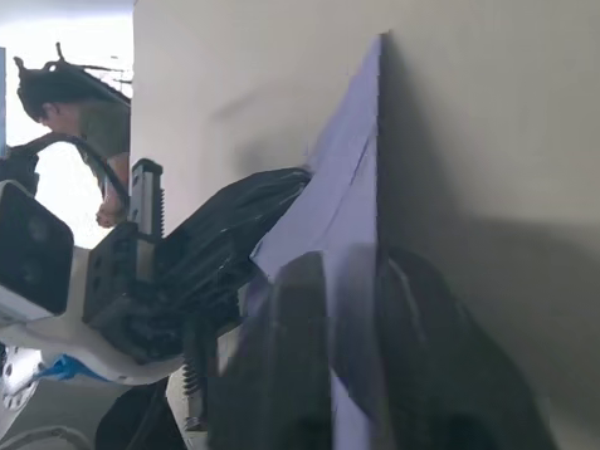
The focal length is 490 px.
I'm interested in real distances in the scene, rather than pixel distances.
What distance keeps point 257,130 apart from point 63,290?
10.8cm

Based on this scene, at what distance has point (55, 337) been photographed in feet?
0.612

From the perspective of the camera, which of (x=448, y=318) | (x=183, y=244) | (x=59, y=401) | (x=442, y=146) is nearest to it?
(x=448, y=318)

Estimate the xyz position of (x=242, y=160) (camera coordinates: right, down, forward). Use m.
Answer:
(-0.029, -0.033, 0.248)

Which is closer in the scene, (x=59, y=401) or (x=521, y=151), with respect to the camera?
(x=521, y=151)

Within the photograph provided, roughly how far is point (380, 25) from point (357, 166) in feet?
0.142

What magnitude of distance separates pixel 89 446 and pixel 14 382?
0.182 feet

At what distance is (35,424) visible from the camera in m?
0.259

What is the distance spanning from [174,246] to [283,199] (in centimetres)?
4.9

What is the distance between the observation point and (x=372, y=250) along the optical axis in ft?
0.330

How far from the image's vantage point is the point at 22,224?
16.9 centimetres

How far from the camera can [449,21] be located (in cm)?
11.0

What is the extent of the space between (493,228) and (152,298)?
0.426 feet

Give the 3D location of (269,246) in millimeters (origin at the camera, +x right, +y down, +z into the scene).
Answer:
(-10, 7, 165)

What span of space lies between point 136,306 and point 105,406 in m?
0.131

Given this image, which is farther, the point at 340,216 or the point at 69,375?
the point at 69,375

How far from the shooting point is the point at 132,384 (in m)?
0.209

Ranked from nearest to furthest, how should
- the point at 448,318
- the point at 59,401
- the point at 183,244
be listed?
the point at 448,318, the point at 183,244, the point at 59,401

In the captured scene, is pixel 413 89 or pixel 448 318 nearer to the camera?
pixel 448 318

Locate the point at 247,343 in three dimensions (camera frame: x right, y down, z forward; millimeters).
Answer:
(-7, 17, 69)

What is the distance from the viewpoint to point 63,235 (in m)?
0.190

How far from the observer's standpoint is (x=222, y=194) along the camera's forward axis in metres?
0.186

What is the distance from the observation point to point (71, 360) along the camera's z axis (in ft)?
0.731
